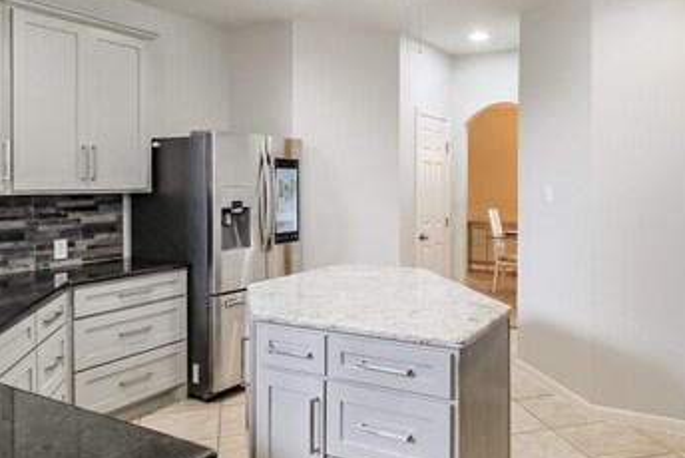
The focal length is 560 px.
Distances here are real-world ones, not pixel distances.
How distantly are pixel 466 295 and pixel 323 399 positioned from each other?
0.72 metres

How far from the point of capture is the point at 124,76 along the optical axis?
3.73 metres

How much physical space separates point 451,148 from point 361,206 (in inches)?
57.1

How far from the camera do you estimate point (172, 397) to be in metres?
3.87

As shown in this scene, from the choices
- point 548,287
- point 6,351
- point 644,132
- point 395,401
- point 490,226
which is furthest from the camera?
point 490,226

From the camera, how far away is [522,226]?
3.96 metres

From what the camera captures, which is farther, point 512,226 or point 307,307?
point 512,226

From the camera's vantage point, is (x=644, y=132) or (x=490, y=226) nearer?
(x=644, y=132)

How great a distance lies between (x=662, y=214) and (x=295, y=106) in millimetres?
2796

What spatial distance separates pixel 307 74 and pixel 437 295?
2745 millimetres

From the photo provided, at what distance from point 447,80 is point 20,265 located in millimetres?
3970

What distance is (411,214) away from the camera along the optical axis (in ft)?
16.2

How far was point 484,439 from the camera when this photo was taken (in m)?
2.02

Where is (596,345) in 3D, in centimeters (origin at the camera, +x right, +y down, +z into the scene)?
(155, 70, 326)

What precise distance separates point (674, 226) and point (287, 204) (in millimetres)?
2640

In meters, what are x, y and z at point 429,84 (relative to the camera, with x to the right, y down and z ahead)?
(0.86, -1.40, 5.22)

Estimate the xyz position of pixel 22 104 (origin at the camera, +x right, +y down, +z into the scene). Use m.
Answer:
(-1.68, -0.68, 3.18)

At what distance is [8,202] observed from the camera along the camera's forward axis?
3506 millimetres

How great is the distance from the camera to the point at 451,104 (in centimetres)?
567

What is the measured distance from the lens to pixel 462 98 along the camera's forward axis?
5652 millimetres

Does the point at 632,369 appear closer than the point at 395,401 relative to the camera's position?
No

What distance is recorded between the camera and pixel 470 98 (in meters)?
5.60

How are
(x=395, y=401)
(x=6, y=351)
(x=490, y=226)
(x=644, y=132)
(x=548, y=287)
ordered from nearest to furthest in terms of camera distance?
1. (x=395, y=401)
2. (x=6, y=351)
3. (x=644, y=132)
4. (x=548, y=287)
5. (x=490, y=226)
